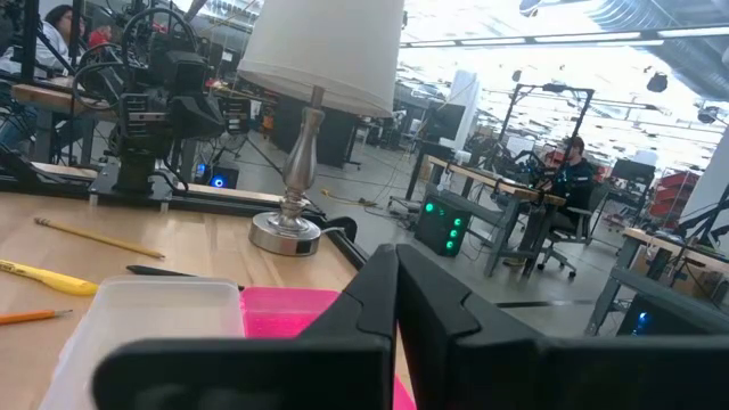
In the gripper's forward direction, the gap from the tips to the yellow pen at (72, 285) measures 24 centimeters.
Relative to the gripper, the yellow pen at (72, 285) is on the left.
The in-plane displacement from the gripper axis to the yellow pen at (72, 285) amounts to 32 centimeters to the left and 16 centimeters down.
